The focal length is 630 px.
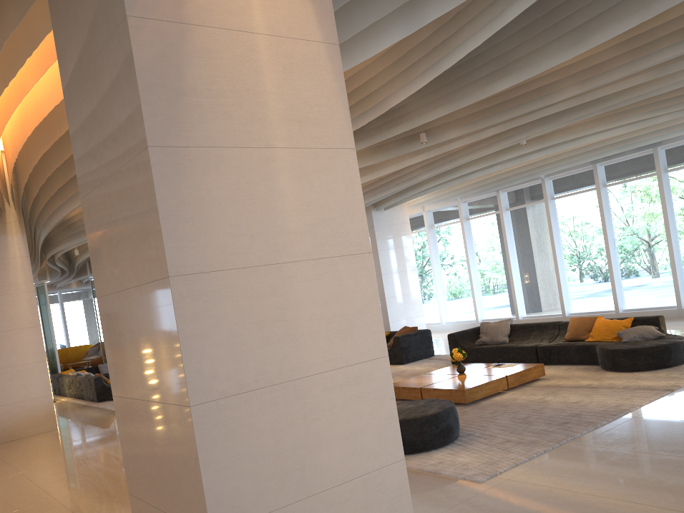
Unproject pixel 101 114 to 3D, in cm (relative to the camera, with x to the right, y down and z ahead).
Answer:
(-131, -77, 357)

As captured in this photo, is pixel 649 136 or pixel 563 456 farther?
pixel 649 136

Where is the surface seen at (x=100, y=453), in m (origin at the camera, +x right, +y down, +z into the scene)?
(-3.27, 2.67, 8.63)

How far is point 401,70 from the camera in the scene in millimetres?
6195

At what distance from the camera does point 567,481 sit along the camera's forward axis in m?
4.59

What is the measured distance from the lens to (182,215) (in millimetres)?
3130

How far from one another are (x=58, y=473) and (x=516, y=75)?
7.07 metres

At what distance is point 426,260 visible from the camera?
61.3 feet

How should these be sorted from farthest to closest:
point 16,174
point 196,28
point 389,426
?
point 16,174
point 389,426
point 196,28

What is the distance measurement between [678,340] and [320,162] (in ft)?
21.6

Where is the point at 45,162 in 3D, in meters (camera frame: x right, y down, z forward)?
(-3.91, -1.23, 8.64)

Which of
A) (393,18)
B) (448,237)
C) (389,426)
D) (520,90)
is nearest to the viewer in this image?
(389,426)

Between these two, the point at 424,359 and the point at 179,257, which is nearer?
the point at 179,257

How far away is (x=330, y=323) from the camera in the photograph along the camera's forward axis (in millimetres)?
3545

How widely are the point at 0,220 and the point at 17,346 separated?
222 cm

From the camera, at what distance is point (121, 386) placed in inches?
152

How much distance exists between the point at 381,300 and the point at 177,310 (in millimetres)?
13404

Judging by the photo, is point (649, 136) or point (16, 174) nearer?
point (16, 174)

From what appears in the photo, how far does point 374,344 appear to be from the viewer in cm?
371

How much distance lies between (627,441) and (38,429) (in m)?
9.90

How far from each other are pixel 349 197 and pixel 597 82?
15.4 feet

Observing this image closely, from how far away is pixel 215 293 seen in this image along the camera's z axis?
10.4ft

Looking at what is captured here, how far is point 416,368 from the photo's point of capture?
454 inches
